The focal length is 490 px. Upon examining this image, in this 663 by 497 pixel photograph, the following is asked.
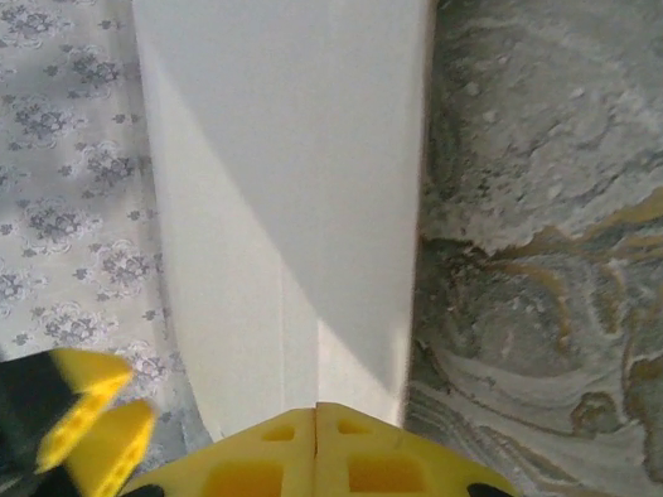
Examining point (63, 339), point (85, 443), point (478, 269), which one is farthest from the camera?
point (63, 339)

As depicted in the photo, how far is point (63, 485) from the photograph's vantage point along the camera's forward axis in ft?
0.910

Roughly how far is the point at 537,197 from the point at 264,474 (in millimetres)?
62

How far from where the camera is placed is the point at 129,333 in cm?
54.2

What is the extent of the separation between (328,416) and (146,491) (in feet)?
0.108

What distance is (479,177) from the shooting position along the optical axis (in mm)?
95

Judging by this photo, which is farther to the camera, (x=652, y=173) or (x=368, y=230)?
(x=368, y=230)

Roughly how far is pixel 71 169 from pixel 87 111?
72 mm

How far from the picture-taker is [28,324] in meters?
0.500

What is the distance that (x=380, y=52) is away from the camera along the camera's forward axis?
103 millimetres

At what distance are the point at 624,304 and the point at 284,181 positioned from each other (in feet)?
0.329

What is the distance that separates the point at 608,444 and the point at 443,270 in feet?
0.144

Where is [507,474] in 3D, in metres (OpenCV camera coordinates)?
(0.035, 0.046, 0.100)

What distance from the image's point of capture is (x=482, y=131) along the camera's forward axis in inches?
3.66

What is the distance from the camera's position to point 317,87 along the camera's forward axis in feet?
0.410

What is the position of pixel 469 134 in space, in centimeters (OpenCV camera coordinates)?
(2.7, -2.2, 9.6)

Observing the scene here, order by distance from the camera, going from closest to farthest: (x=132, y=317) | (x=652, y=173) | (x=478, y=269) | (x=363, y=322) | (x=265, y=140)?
(x=652, y=173), (x=478, y=269), (x=363, y=322), (x=265, y=140), (x=132, y=317)

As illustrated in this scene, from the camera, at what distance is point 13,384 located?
238 mm

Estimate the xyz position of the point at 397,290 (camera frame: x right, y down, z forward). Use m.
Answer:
(0.015, 0.010, 0.115)

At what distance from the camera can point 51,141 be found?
531 millimetres

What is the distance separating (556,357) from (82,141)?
578 mm

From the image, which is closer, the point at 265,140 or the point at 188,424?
the point at 265,140

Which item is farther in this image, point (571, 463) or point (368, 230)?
point (368, 230)
